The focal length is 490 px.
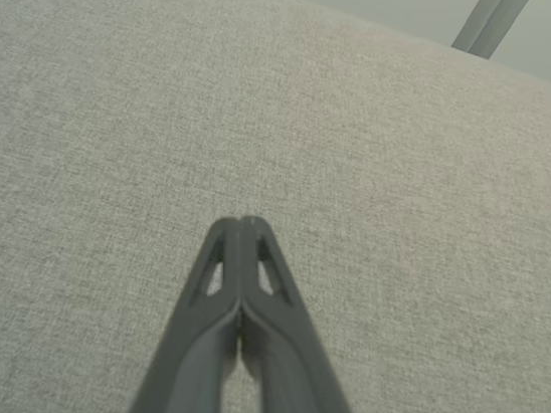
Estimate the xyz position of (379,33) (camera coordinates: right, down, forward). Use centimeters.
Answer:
(7.7, -12.8, 37.6)

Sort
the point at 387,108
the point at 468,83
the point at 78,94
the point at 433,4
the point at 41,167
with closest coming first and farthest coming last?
the point at 41,167
the point at 78,94
the point at 387,108
the point at 468,83
the point at 433,4

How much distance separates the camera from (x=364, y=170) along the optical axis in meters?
0.23

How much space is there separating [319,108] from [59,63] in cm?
13.1

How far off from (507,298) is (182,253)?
0.13m

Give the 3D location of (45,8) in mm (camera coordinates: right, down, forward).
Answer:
(-125, -109, 259)

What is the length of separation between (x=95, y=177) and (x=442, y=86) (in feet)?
0.78

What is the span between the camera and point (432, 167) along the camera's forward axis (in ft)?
0.83

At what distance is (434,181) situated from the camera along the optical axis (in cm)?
24.5

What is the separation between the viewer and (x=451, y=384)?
0.17 meters

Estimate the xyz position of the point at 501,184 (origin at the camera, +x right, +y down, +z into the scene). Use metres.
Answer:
(0.114, -0.011, 0.261)

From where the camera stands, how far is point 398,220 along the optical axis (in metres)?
0.22

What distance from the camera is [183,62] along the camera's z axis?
25.7 cm

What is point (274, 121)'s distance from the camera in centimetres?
24.1

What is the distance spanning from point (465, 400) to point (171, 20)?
24.4cm

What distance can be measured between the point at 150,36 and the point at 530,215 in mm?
215

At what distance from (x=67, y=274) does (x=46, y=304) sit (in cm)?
1.2

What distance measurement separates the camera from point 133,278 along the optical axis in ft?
0.52

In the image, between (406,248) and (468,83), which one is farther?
(468,83)

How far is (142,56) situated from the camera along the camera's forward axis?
24.9 centimetres

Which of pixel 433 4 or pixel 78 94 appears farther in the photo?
pixel 433 4

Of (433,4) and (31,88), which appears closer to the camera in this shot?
(31,88)

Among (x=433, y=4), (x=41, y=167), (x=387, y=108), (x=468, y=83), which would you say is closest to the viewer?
(x=41, y=167)
